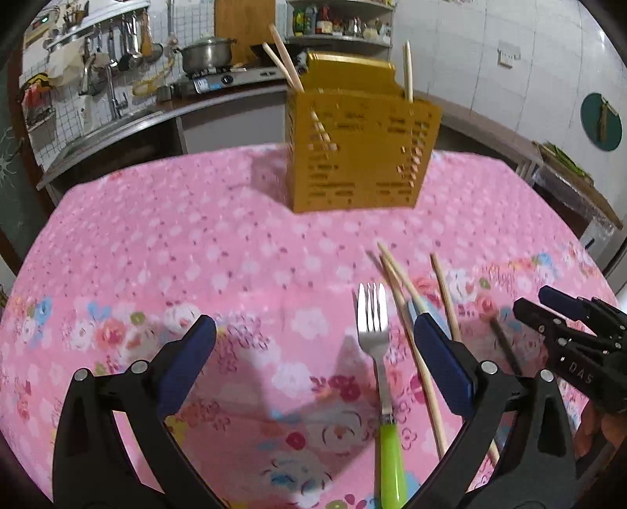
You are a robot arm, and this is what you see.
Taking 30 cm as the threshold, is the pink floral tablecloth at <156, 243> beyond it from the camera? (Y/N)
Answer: N.
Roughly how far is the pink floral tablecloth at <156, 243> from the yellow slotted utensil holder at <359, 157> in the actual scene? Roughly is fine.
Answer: 22 cm.
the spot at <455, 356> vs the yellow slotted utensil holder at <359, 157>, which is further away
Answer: The yellow slotted utensil holder at <359, 157>.
